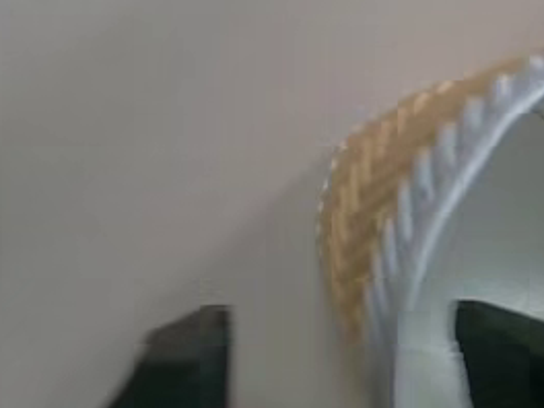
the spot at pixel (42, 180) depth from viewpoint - 0.155 m
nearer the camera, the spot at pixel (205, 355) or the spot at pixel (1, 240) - the spot at pixel (205, 355)
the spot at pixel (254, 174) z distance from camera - 0.162 m
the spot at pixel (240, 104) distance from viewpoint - 0.159 m
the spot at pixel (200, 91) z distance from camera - 0.158 m
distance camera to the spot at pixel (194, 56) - 0.157 m
